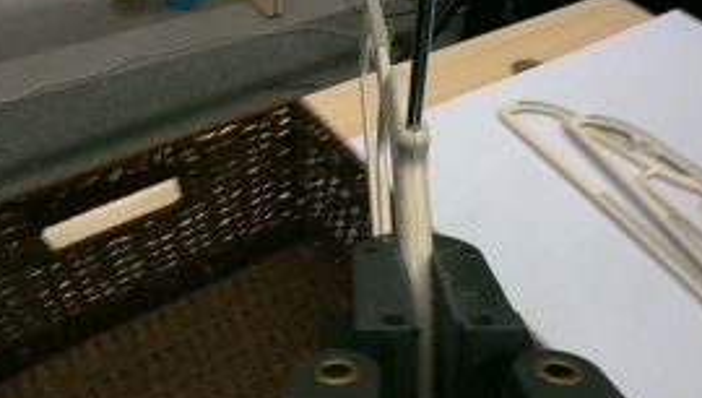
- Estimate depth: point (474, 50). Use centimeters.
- 68.1 centimeters.
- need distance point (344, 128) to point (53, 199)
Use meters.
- 0.310 meters.
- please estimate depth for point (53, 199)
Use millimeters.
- 310 millimeters.
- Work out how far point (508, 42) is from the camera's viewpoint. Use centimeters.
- 69.8 centimeters.
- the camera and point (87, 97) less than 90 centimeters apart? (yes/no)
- No.
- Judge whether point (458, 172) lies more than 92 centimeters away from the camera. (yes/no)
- No.
